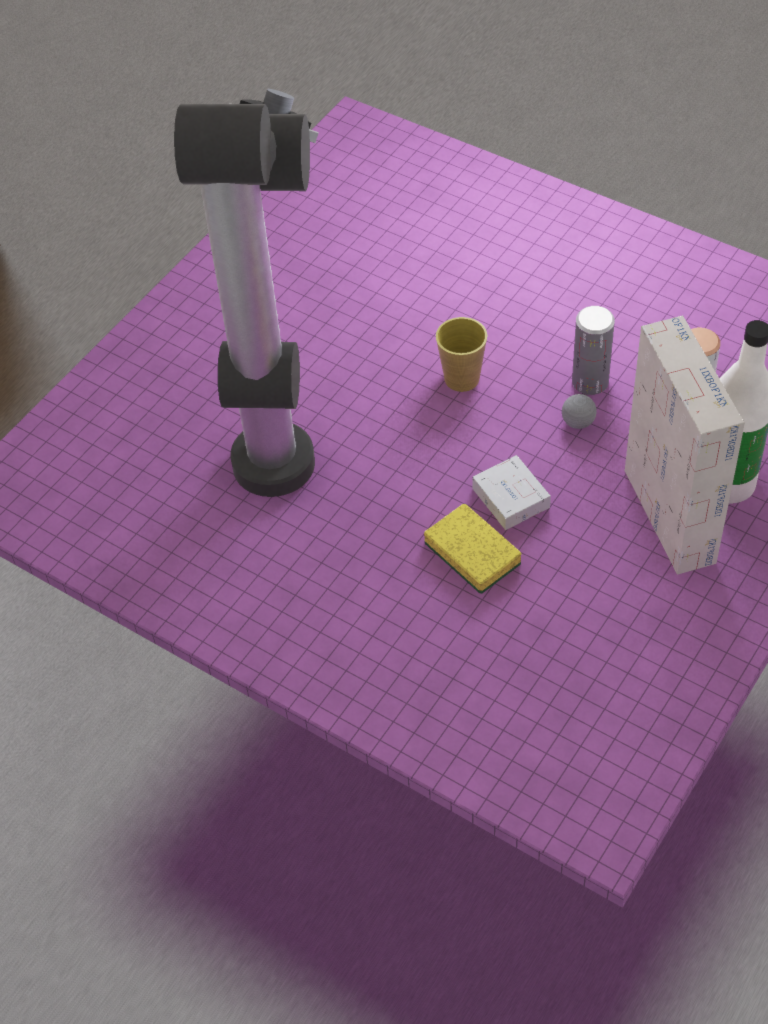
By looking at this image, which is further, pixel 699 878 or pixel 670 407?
pixel 699 878

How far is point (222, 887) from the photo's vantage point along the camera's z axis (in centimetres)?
256.7

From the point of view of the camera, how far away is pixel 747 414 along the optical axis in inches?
80.53

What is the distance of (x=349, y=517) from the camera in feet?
7.246

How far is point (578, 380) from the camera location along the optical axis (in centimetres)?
230.3

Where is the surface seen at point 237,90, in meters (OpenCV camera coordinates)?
(-0.340, -0.978, 3.760)

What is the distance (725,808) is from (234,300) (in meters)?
1.218

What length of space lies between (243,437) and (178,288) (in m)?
0.354

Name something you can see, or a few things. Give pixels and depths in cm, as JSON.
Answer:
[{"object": "ball", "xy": [579, 411], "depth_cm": 224.7}, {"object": "box", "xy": [511, 492], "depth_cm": 218.7}]

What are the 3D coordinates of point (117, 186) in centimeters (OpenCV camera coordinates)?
(-58.8, -71.9, 357.8)

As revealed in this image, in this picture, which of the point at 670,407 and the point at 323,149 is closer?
the point at 670,407

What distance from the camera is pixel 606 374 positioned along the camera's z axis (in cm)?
229.3

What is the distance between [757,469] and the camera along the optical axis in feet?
7.073

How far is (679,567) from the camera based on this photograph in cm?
211.3

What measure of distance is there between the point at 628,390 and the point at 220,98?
177.9 centimetres

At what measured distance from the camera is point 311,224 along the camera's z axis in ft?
8.404

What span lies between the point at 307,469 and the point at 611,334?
1.502ft

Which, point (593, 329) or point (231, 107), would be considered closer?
point (231, 107)
